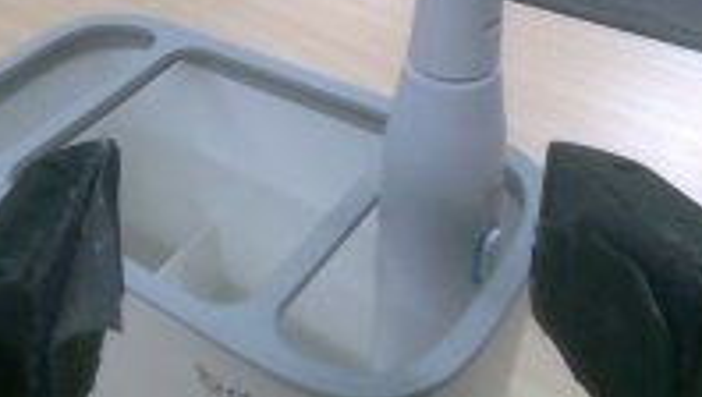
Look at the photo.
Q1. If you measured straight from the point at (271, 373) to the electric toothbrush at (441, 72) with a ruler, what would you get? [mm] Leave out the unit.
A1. 59

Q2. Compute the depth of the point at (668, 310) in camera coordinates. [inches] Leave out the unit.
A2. 3.1

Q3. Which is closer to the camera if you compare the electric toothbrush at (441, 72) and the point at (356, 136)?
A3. electric toothbrush at (441, 72)

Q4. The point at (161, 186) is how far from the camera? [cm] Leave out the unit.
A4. 24.8

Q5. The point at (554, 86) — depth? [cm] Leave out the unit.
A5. 37.5

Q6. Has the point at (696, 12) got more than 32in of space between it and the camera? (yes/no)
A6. Yes.

